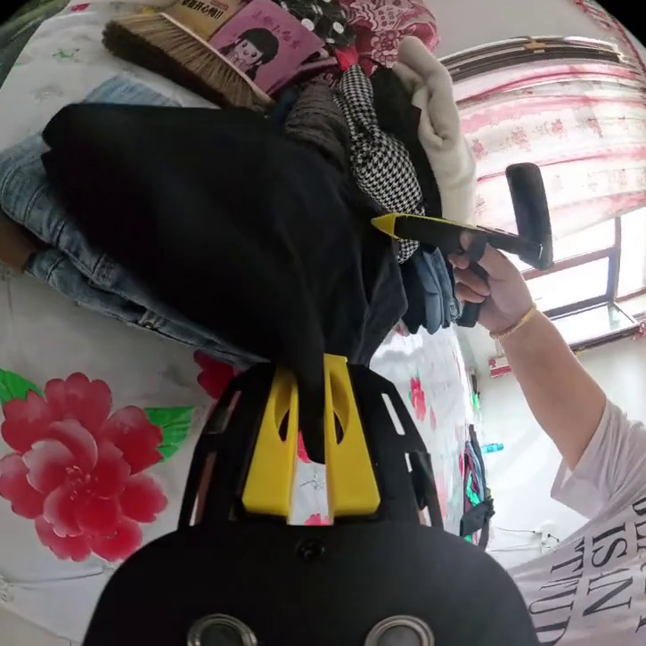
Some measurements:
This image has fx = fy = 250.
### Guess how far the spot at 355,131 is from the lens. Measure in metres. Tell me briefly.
Estimated at 0.4 meters.

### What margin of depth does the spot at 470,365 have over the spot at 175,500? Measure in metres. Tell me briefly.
Estimated 2.5 meters.

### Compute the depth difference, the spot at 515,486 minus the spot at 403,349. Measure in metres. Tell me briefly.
1.0 meters, approximately.

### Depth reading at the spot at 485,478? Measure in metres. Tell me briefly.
Looks like 1.2 meters.

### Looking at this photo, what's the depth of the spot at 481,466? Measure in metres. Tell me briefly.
Roughly 1.3 meters from the viewpoint.

